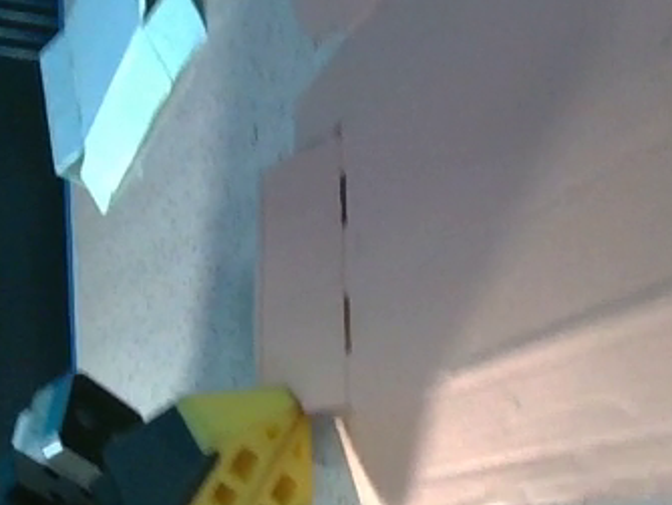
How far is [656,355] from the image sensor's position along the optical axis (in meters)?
0.162

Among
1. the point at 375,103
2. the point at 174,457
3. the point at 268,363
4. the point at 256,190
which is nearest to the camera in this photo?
the point at 174,457

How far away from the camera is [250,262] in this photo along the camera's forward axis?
1.229 feet

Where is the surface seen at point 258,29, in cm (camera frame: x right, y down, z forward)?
(-3.5, -10.2, 37.4)

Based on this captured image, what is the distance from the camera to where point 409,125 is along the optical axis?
25.1 cm

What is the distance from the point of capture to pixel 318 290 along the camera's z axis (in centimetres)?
28.0

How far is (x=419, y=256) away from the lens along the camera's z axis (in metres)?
0.234

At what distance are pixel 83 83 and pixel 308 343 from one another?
0.368 m

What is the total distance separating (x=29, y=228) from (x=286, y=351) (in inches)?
21.45

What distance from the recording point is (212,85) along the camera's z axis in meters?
0.423

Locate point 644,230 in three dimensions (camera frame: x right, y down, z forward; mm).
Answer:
(66, -5, 168)

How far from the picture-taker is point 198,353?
0.435 meters

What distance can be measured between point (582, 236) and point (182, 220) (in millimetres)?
315

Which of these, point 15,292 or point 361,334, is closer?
point 361,334

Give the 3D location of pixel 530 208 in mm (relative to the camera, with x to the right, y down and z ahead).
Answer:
(48, -11, 197)

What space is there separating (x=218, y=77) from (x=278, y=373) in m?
0.186

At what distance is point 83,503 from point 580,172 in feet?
0.621

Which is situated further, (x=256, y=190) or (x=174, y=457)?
(x=256, y=190)

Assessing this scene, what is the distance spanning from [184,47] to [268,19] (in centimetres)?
10.0

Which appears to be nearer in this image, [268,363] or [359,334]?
[359,334]

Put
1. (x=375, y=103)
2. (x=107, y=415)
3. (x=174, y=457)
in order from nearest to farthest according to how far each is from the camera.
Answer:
(x=174, y=457)
(x=375, y=103)
(x=107, y=415)

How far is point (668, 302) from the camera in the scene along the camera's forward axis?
0.160m

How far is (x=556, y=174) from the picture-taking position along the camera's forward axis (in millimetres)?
192
